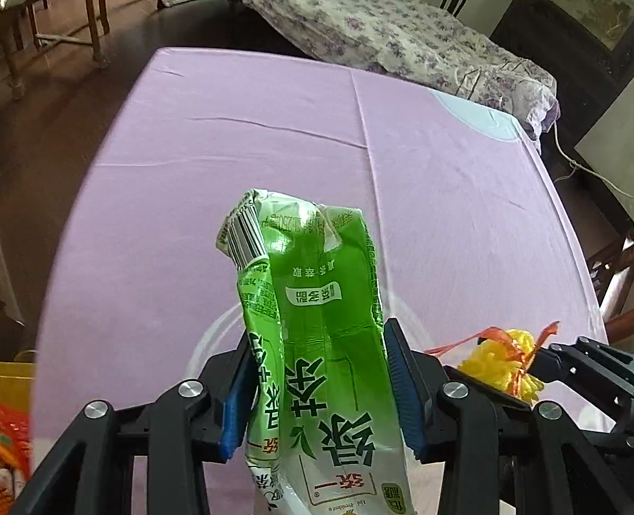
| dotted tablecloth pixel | Not visible. |
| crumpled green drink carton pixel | (324,362) |
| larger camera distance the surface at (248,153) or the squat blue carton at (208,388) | Squat blue carton not visible. |
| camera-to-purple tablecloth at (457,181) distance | 11.0 inches. |
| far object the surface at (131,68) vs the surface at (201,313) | The surface at (131,68). |
